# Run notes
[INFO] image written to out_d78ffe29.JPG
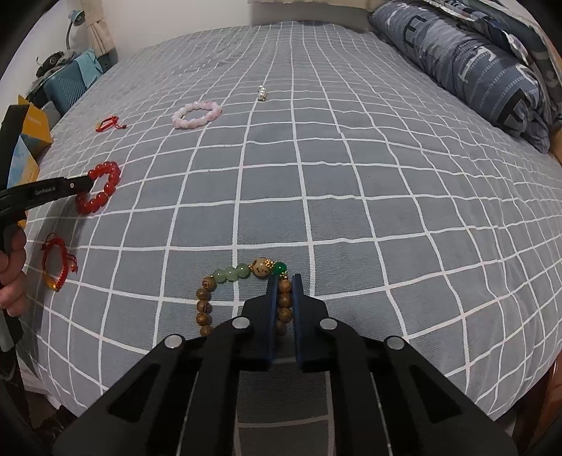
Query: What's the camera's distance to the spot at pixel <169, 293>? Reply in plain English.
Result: Looking through the camera, the spot at pixel <169, 293> is about 0.119 m away.
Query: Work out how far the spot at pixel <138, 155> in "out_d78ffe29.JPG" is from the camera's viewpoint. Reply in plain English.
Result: The spot at pixel <138, 155> in "out_d78ffe29.JPG" appears at a camera distance of 0.200 m.
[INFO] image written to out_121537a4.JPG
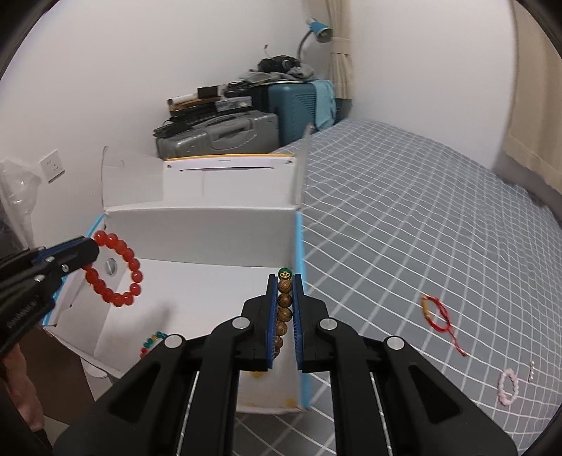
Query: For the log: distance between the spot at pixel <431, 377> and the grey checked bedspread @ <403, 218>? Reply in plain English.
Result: As the crow flies, the spot at pixel <431, 377> to the grey checked bedspread @ <403, 218> is 0.516 m.
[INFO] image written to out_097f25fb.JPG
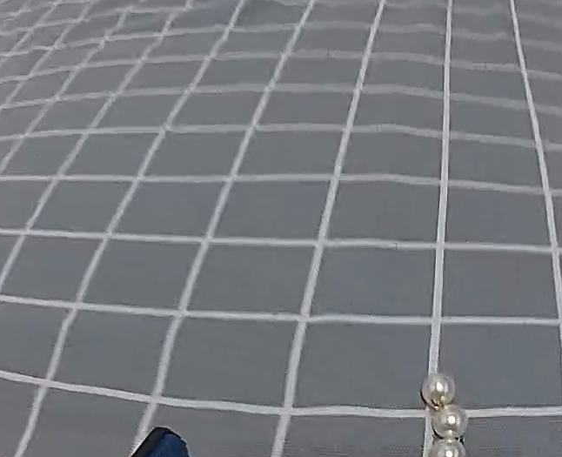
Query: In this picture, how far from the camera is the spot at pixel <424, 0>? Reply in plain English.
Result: The camera is separated from the spot at pixel <424, 0> by 0.364 m.
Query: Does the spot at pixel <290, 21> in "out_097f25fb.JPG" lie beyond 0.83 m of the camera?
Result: no
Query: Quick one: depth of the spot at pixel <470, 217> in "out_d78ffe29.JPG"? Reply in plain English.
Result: The z-distance from the camera to the spot at pixel <470, 217> in "out_d78ffe29.JPG" is 0.153 m.
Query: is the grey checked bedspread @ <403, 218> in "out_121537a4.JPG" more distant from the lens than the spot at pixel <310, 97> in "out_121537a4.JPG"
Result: no
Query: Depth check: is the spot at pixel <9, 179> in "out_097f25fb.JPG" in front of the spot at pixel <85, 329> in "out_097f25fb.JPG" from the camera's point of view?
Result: no
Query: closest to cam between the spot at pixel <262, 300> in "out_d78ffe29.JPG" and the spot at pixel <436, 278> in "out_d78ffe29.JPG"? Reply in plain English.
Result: Comparing the spot at pixel <262, 300> in "out_d78ffe29.JPG" with the spot at pixel <436, 278> in "out_d78ffe29.JPG", the nearer to the camera is the spot at pixel <262, 300> in "out_d78ffe29.JPG".
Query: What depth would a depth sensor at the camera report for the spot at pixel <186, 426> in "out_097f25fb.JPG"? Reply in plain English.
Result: The distance between the camera and the spot at pixel <186, 426> in "out_097f25fb.JPG" comes out to 0.179 m.
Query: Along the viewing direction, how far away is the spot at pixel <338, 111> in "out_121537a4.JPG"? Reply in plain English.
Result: The distance between the lens and the spot at pixel <338, 111> in "out_121537a4.JPG" is 1.090 m.
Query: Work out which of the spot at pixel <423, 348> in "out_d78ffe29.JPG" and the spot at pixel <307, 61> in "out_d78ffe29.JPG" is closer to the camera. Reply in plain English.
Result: From the camera's viewpoint, the closer of the spot at pixel <423, 348> in "out_d78ffe29.JPG" and the spot at pixel <307, 61> in "out_d78ffe29.JPG" is the spot at pixel <423, 348> in "out_d78ffe29.JPG".
